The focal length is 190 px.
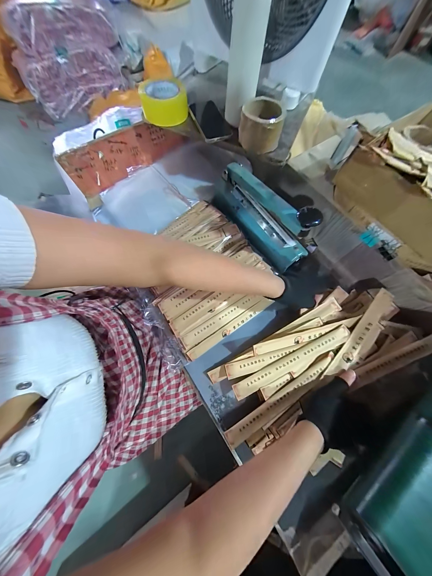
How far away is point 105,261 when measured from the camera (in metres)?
0.225

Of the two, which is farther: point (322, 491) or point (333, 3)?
point (333, 3)

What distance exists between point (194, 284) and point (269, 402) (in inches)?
10.71

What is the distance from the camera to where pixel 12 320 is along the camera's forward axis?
0.169m

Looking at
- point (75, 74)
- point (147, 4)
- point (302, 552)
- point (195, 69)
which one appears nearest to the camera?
point (302, 552)

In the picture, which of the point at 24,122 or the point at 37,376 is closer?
the point at 37,376

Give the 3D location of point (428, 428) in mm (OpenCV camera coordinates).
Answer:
(279, 184, 251)

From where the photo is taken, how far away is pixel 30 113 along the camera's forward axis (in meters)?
1.420

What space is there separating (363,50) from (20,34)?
101.50 inches

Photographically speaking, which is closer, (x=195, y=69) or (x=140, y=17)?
(x=195, y=69)

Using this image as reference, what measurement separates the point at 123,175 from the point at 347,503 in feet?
2.739

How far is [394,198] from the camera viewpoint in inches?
13.82

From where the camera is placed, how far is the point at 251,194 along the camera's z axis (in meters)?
0.448

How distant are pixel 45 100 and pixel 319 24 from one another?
1.725 m

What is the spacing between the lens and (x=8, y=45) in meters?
1.246

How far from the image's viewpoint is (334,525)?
1.031 feet

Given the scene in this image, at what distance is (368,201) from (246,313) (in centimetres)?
34.9

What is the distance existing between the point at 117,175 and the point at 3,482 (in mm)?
675

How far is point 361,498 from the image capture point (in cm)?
23.1

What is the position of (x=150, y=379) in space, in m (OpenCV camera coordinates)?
(-0.142, 0.199, 0.416)

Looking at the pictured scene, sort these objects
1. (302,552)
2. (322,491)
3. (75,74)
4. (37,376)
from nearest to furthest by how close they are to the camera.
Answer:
(37,376)
(302,552)
(322,491)
(75,74)

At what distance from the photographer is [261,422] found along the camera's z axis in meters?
0.360

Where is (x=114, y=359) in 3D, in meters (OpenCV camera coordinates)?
(-0.151, 0.106, 0.284)
